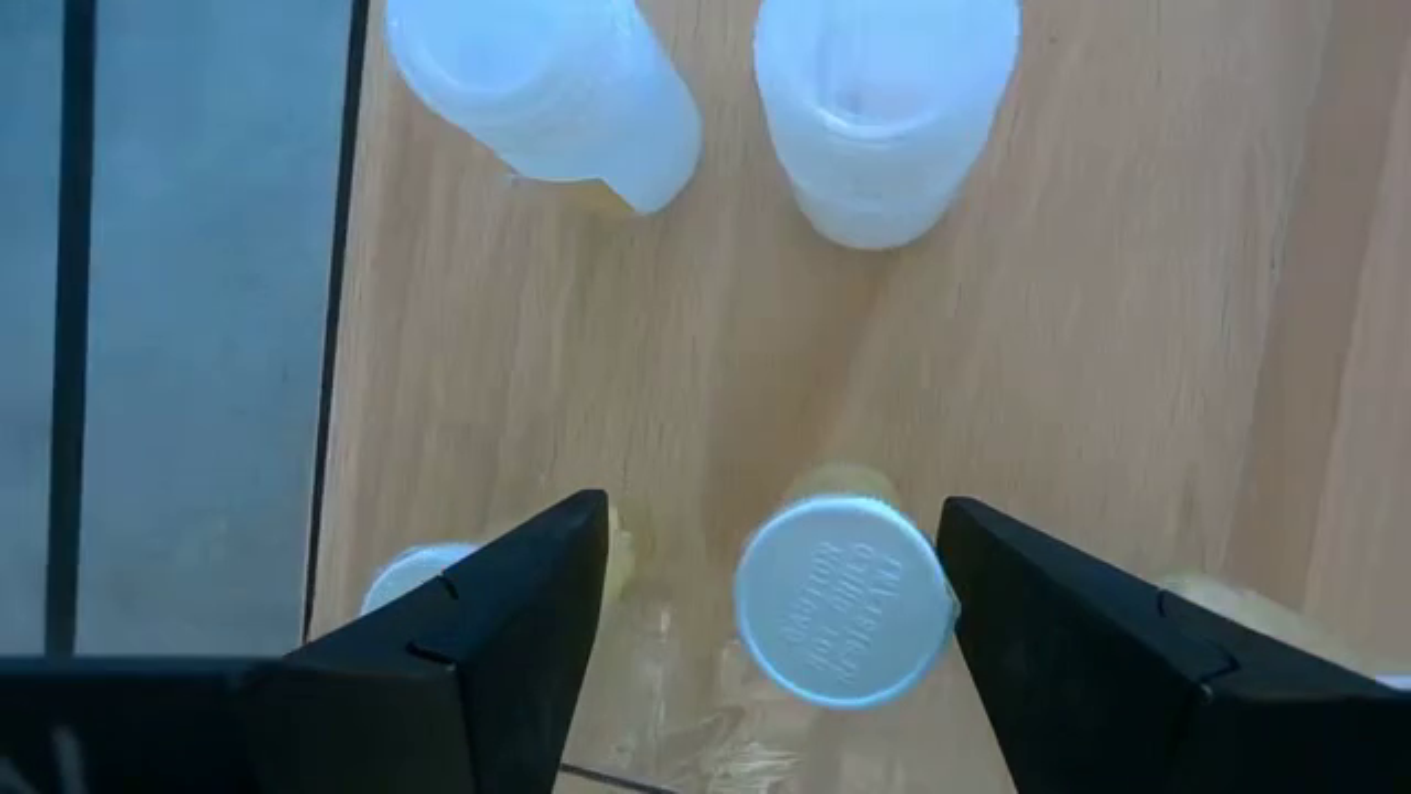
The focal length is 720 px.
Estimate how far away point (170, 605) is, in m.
1.256
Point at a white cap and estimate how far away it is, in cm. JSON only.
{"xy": [838, 601], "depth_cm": 8.9}
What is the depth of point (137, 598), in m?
1.272
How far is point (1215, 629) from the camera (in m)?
0.063
